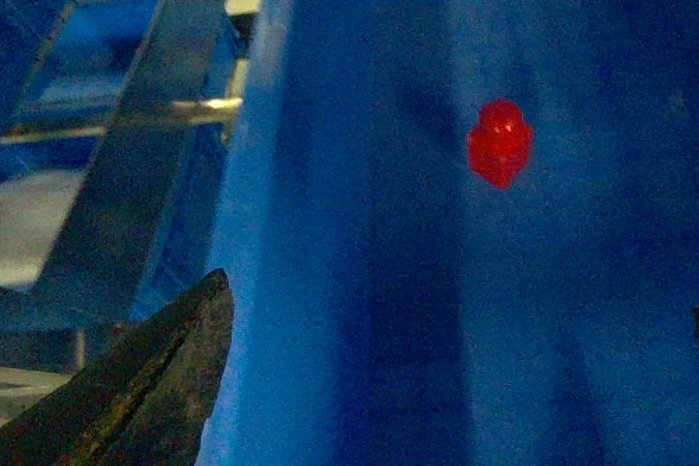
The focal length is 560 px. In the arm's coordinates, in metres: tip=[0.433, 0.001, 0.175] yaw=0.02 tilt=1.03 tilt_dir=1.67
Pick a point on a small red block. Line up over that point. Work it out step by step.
Small red block: at (498, 141)
Where the gripper would land: (488, 409)
Error right in the image ≈ 0.012 m
Error up in the image ≈ 0.154 m
Image right, in the arm's axes = (cos(yaw), sin(yaw)) = (cos(0.02), sin(0.02)) = (1.000, 0.020)
Image up, in the arm's axes = (-sin(yaw), cos(yaw)) = (-0.020, 1.000)
Move = error right × image right + error up × image up = 0.012 × (1.000, 0.020) + 0.154 × (-0.020, 1.000) = (0.009, 0.154) m
New position = tip + move = (0.433, 0.001) + (0.009, 0.154) = (0.442, 0.155) m
Length of the move = √(0.009² + 0.154²) = 0.154 m
Already lined up (within 0.02 m)? 0.154 ≥ 0.02, so no
